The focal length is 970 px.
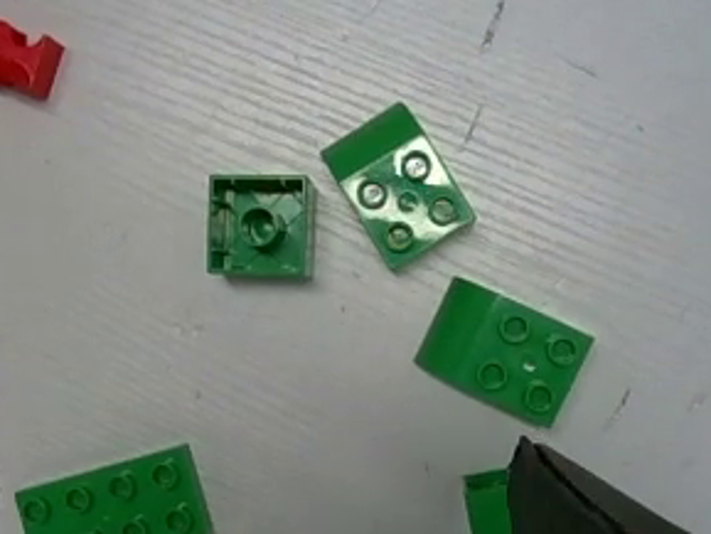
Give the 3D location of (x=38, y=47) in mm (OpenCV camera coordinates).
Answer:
(-107, -73, 325)

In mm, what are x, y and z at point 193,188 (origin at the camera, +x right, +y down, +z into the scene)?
(-56, -27, 333)

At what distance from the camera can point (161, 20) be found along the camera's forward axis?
1.103ft

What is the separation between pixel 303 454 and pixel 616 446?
0.103 metres

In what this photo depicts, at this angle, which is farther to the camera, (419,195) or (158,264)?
(158,264)

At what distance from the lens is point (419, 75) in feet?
1.078

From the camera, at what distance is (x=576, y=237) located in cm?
32.2

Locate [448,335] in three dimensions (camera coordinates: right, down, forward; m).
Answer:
(0.030, 0.023, 0.314)

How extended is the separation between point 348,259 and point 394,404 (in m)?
0.051

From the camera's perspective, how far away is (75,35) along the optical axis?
339mm

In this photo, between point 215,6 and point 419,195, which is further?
point 215,6

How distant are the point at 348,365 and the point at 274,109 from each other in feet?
0.296

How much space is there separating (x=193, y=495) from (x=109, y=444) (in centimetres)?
3.6

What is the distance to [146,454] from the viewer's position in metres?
0.324

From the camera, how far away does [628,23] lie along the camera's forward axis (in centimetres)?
32.4

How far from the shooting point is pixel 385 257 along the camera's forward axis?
0.310 metres

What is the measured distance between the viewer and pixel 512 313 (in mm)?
305

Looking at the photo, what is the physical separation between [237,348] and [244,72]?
94 millimetres

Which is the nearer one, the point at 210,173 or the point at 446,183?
the point at 446,183

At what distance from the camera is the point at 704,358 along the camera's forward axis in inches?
12.50
